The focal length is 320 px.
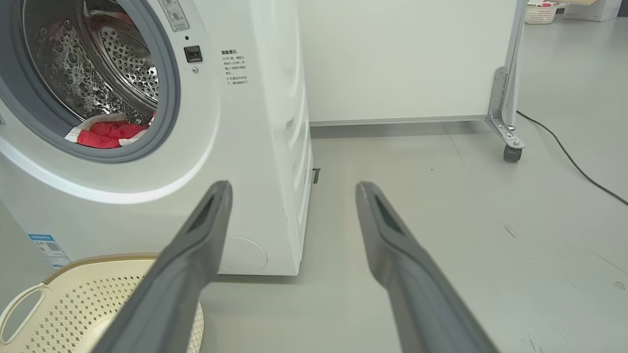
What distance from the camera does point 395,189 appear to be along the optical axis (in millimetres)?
818

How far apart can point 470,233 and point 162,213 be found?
0.597 m

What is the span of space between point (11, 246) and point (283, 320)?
77.8 cm

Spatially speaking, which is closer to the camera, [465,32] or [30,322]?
[30,322]

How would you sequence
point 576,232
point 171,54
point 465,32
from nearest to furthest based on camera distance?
point 171,54, point 576,232, point 465,32

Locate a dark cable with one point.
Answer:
(594, 182)

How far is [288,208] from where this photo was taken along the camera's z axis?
1.694 ft

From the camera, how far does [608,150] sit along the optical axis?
2.891 feet

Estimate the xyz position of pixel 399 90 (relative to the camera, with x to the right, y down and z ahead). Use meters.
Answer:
(0.253, -0.258, 0.978)

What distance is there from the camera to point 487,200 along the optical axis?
2.478 ft

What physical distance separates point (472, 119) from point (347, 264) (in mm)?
662

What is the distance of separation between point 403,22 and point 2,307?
1169 millimetres

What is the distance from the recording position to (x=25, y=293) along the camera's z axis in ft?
1.386

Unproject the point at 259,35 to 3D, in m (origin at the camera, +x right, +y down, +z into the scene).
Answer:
(-0.065, -0.167, 0.373)

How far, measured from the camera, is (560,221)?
67.6 cm

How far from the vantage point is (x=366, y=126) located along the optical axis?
116.0 centimetres

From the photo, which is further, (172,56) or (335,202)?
(335,202)

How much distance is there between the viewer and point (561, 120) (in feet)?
3.469
